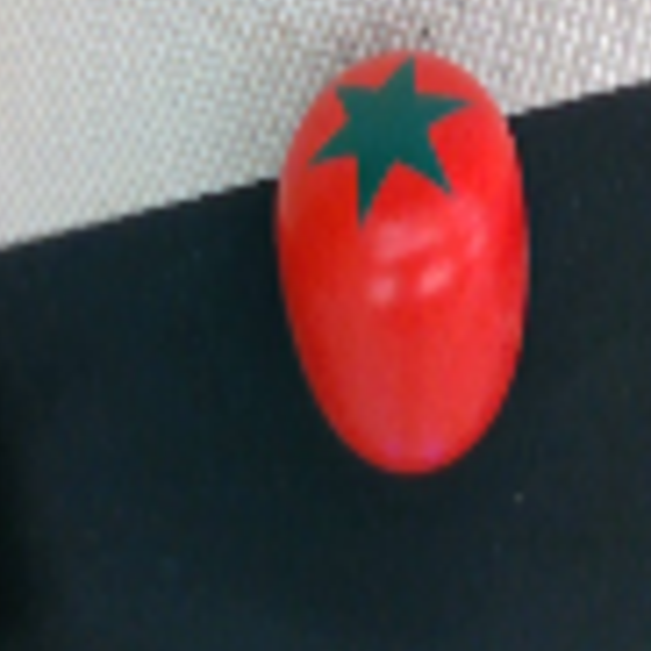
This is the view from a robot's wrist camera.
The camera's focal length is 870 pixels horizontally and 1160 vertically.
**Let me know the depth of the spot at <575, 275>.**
~202 millimeters

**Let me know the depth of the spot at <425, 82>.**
~171 millimeters

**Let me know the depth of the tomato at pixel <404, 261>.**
~162 millimeters

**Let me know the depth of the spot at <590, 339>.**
~209 millimeters

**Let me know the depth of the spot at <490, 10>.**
~183 millimeters

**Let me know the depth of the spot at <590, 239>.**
~199 millimeters

